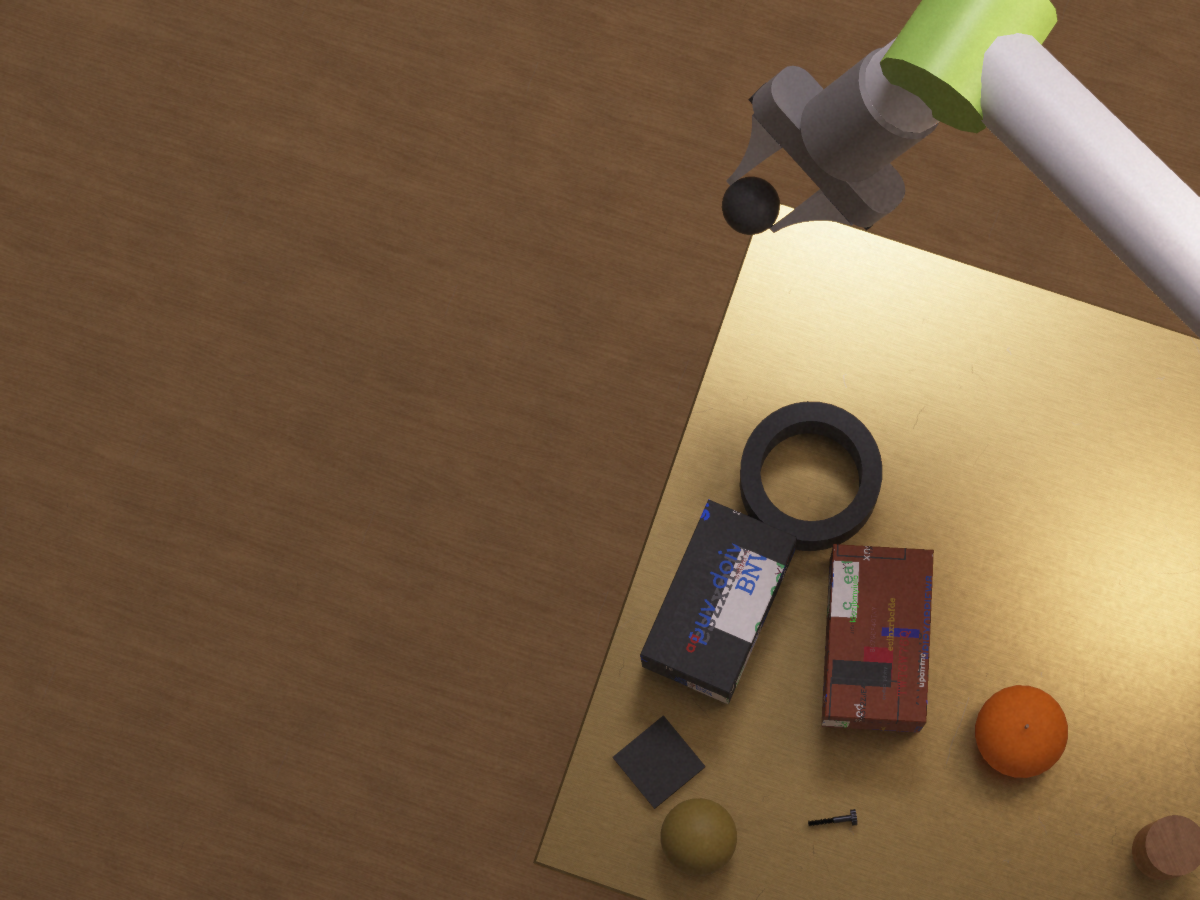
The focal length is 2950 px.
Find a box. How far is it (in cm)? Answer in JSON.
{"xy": [877, 638], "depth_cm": 214.5}
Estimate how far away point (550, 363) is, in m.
3.218
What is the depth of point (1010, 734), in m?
2.142
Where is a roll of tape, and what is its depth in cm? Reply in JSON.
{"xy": [826, 426], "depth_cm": 221.6}
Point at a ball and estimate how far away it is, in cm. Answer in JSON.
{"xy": [751, 205], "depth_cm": 198.8}
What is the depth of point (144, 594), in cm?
318.6
